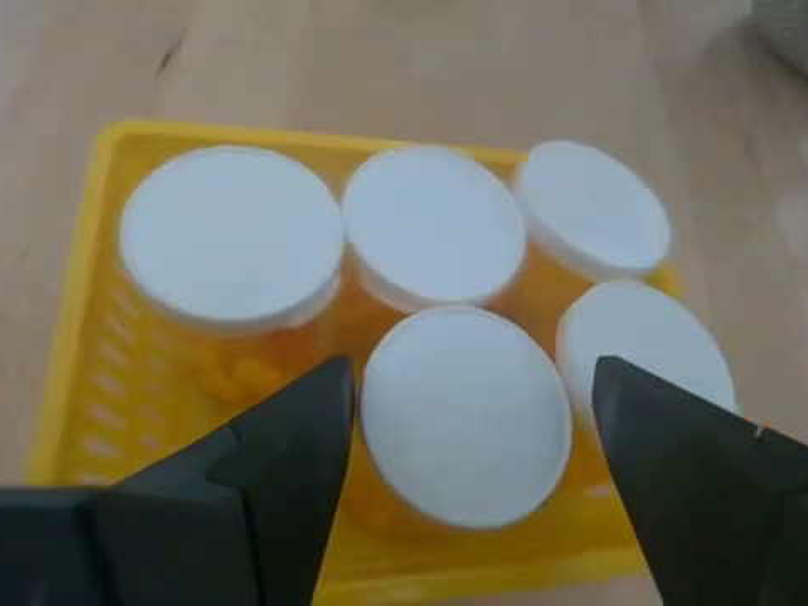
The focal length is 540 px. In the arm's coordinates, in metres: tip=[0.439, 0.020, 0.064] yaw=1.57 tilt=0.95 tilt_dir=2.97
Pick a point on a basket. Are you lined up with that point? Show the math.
Basket: at (81, 419)
Where the gripper would land if it went straight down: (472, 390)
Error right in the picture ≈ -0.077 m
Error up in the picture ≈ -0.006 m
Picture right, in the arm's axes = (cos(yaw), sin(yaw)) = (cos(1.57), sin(1.57)) = (0.001, 1.000)
Picture up, in the arm's axes = (-sin(yaw), cos(yaw)) = (-1.000, 0.001)
Move = error right · picture right + error up · picture up = -0.077 · (0.001, 1.000) + (-0.006) · (-1.000, 0.001) = (0.006, -0.077) m
Target = tip + move = (0.439, 0.020) + (0.006, -0.077) = (0.445, -0.057) m
Distance to move = √(0.006² + (-0.077)²) = 0.077 m
Lined up (within 0.02 m)? 0.077 ≥ 0.02, so no
